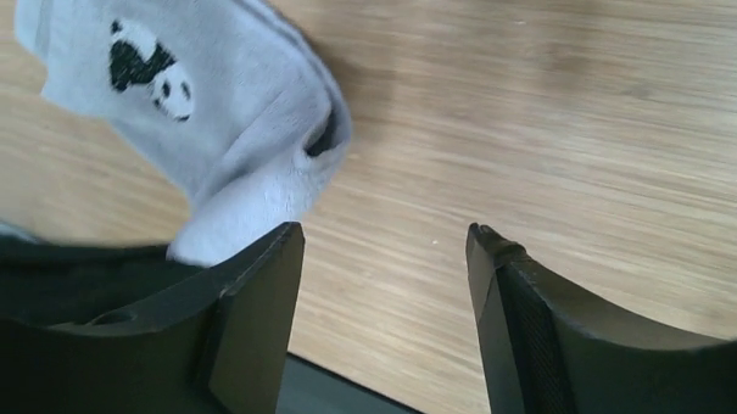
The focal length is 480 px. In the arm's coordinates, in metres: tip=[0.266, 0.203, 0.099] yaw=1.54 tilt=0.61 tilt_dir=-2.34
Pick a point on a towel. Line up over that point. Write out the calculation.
Towel: at (155, 45)
Spot straight below the gripper: (471, 137)
Error right in the image ≈ -0.190 m
Error up in the image ≈ 0.022 m
Image right, in the arm's axes = (cos(yaw), sin(yaw)) = (cos(1.54), sin(1.54)) = (0.031, 1.000)
Image up, in the arm's axes = (-sin(yaw), cos(yaw)) = (-1.000, 0.031)
Move = error right × image right + error up × image up = -0.190 × (0.031, 1.000) + 0.022 × (-1.000, 0.031) = (-0.028, -0.189) m
Target = tip + move = (0.266, 0.203) + (-0.028, -0.189) = (0.238, 0.014) m
Length of the move = √((-0.028)² + (-0.189)²) = 0.191 m
Lined up to begin with (within 0.02 m)? 0.191 ≥ 0.02, so no
